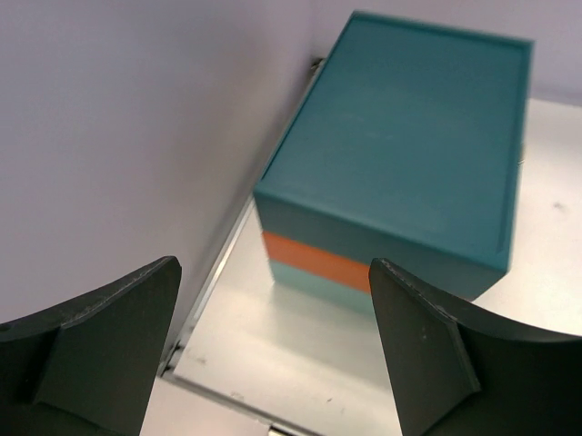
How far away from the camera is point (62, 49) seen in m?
0.251

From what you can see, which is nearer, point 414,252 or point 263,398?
point 414,252

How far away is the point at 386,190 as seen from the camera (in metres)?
0.326

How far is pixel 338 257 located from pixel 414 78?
0.224 meters

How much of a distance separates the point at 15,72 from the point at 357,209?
0.269 m

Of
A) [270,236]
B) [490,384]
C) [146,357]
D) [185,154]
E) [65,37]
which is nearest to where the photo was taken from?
[490,384]

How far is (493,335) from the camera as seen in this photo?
0.220ft

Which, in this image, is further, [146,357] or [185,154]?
[185,154]

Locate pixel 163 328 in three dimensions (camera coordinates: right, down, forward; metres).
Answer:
(-0.046, 0.039, 0.131)

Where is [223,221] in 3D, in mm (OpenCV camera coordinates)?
(-106, -5, 595)

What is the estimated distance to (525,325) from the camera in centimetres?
7.8

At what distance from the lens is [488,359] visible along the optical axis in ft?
0.214

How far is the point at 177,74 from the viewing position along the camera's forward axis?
38.3cm

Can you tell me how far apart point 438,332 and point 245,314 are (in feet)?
1.476

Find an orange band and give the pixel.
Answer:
(314,263)

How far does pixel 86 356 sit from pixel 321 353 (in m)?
0.433

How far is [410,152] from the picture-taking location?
34.9 cm

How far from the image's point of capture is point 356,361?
0.469m
